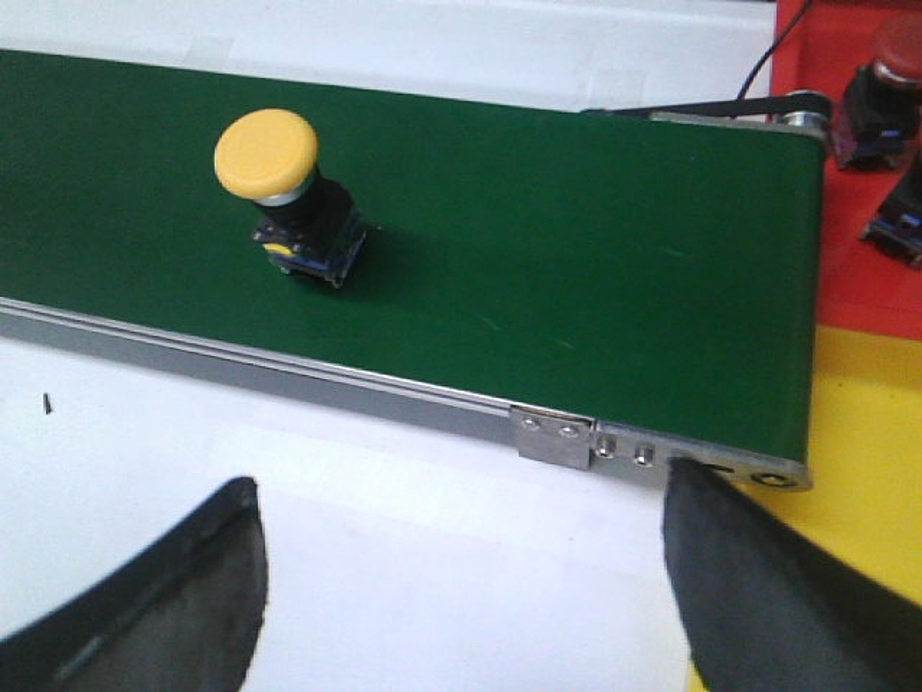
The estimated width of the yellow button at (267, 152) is 3.6 cm.
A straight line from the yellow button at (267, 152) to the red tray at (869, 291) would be 29.1 cm long.
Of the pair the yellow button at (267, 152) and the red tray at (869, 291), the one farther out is the red tray.
